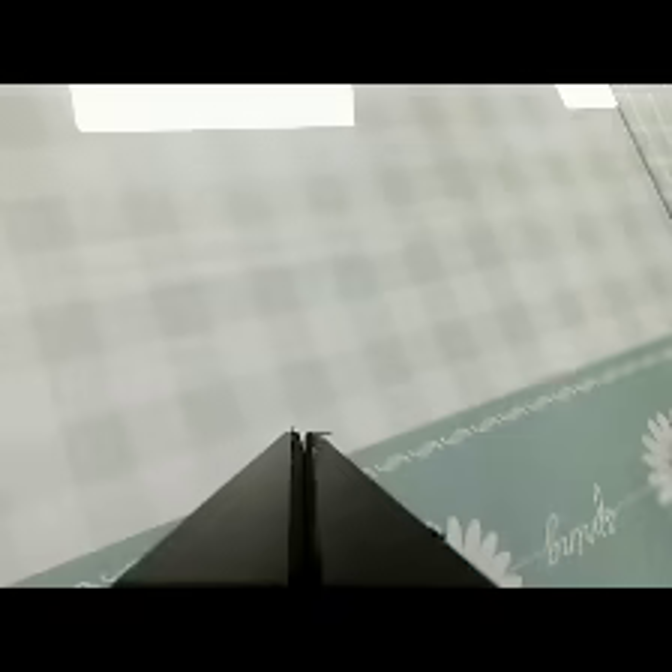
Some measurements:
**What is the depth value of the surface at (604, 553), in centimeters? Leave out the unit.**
60.4

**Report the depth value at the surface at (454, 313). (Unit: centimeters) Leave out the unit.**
61.5

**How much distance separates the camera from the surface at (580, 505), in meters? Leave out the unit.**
0.609

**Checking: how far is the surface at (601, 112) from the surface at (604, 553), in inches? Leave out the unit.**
19.7

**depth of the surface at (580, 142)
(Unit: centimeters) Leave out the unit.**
78.5

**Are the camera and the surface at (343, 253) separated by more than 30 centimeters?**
Yep

